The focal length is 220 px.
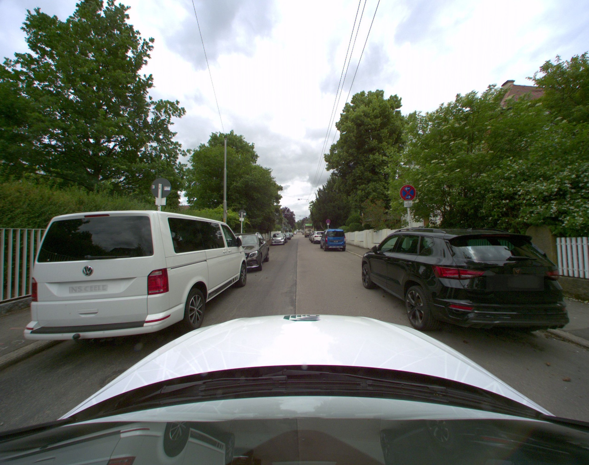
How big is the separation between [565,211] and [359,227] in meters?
24.9

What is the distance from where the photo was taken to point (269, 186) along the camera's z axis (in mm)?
22483

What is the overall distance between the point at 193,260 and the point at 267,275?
15.2 feet

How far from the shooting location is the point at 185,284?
336 cm

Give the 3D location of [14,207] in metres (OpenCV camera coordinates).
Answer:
(-6.02, -0.50, 4.67)

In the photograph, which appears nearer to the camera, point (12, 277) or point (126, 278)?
point (126, 278)

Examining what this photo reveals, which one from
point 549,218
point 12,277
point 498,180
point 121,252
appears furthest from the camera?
point 498,180

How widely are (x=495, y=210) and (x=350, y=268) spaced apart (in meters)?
5.10

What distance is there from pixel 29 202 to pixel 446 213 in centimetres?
1326

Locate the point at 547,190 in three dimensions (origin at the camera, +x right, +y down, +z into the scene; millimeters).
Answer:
(5578, -898, 4940)

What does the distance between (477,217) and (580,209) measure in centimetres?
296

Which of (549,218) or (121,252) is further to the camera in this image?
(549,218)

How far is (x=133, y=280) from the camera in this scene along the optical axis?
112 inches

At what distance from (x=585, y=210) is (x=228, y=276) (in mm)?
7711

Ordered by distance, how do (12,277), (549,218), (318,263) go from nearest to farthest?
(12,277) < (549,218) < (318,263)

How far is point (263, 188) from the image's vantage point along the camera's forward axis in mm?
22917

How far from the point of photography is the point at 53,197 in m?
5.45

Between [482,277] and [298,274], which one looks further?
[298,274]

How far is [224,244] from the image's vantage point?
207 inches

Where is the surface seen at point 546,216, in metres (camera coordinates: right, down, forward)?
(5.95, -0.34, 5.28)

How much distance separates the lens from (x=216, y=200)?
20973 mm

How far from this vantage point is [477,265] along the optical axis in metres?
2.87

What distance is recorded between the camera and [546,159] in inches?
205
